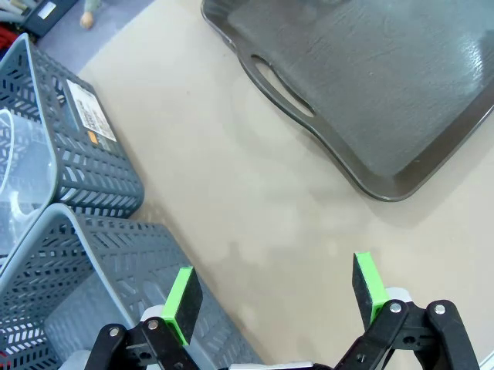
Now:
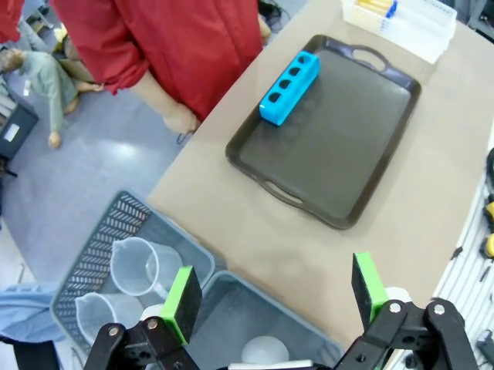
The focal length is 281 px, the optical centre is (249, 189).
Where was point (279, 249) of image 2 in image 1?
[238, 194]
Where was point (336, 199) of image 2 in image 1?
[383, 133]
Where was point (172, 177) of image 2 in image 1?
[122, 38]
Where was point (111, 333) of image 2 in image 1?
on the gripper
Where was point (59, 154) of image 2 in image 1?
[86, 36]
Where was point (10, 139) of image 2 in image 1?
[42, 18]
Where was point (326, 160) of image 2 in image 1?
[384, 57]
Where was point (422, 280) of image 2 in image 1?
hidden
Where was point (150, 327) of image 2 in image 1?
on the gripper
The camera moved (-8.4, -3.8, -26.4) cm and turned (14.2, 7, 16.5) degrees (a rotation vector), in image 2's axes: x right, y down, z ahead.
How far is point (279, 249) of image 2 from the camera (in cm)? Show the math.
In image 1: (238, 194)
Lens distortion: small
Corrected for the turn = (238, 194) rotated by (-14.2, -7, -16.5) degrees = (215, 273)
Parallax in x = 215 - 279 = -64 px
Pixels from centre = 215 - 249 = -34 px
Depth = (focal length · move right - pixels from centre · move ahead) / parallax = (281 · (-8.4) - (-34) · (-26.4)) / (-64) = (-2360.4 - 897.6) / (-64) = -3258 / (-64) = 50.9 cm
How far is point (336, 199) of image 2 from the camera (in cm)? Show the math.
In image 1: (383, 133)
Lens distortion: too large to triangulate
Depth by eye ≈ 50.8 cm
